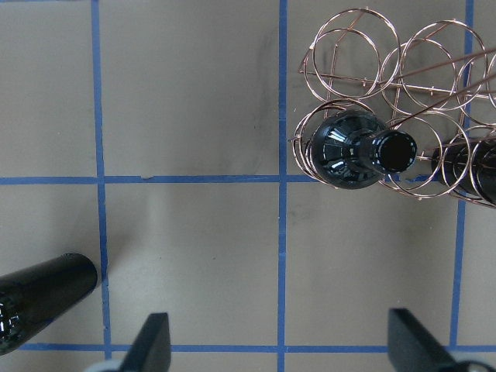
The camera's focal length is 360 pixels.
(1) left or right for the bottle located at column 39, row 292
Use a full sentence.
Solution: Measured against the claw, the bottle located at column 39, row 292 lies left.
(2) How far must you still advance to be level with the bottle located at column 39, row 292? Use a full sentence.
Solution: The remaining forward travel before the fingers are even with the bottle located at column 39, row 292 is 20.2 centimetres.
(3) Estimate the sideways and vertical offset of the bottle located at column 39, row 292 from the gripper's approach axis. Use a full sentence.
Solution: The alignment correction needed for the bottle located at column 39, row 292 in the gripper's frame is 23.0 centimetres to the left and 7.5 centimetres down.
